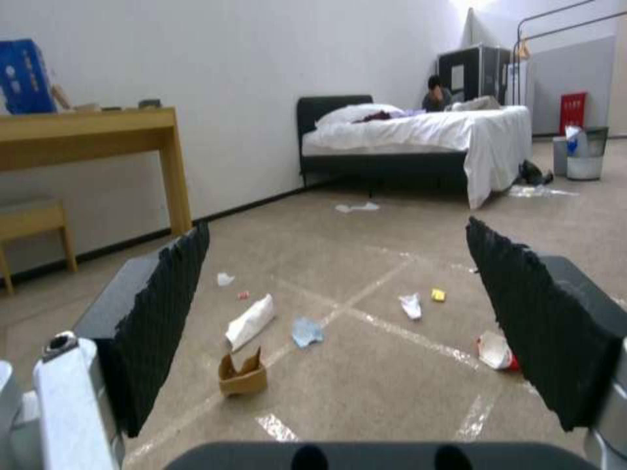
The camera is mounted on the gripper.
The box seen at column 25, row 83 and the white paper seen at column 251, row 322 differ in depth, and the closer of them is the white paper.
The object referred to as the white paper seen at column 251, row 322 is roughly 0.22 m long.
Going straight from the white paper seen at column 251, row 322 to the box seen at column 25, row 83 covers 1.71 m.
